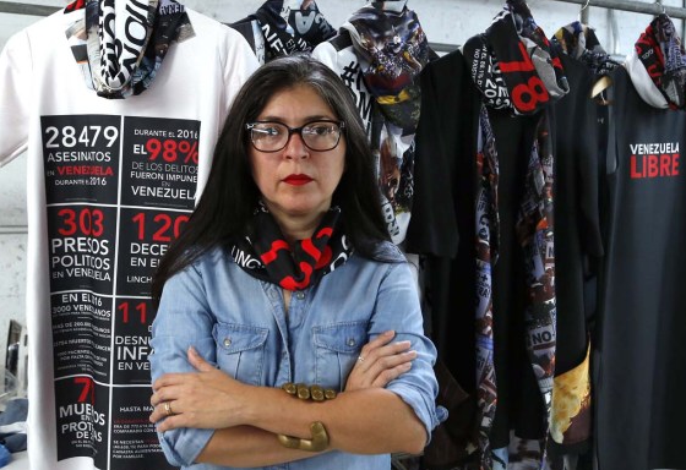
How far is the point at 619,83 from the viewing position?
1.80 m

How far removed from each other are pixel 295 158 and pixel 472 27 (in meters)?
1.73

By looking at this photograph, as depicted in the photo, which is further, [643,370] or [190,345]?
[643,370]

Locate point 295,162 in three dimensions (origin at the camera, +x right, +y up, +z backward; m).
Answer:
(-0.06, 0.10, -1.01)

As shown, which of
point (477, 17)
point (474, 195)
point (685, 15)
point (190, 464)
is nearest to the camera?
point (190, 464)

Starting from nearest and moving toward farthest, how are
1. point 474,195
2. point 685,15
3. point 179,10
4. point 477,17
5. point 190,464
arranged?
1. point 190,464
2. point 179,10
3. point 474,195
4. point 685,15
5. point 477,17

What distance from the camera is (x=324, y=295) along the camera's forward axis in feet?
3.53

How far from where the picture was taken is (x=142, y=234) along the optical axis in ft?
4.40

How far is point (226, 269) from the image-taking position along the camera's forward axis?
1.08 meters

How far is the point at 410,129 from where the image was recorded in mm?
1512

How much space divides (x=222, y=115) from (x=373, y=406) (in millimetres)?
625

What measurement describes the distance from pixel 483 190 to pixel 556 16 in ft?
4.53

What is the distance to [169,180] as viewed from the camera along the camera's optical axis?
4.41 feet

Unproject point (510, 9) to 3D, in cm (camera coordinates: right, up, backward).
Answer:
(37, 50, -165)

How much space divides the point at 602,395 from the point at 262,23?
1.20 metres

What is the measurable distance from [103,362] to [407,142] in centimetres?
71

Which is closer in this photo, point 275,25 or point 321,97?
point 321,97

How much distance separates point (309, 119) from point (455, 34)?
1.62 m

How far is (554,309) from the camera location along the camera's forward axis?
1.66m

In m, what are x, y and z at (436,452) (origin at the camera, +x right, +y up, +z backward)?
(0.20, -0.47, -1.65)

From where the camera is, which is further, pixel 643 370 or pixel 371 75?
pixel 643 370

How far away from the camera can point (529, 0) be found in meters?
2.64

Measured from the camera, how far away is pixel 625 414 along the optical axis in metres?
1.89
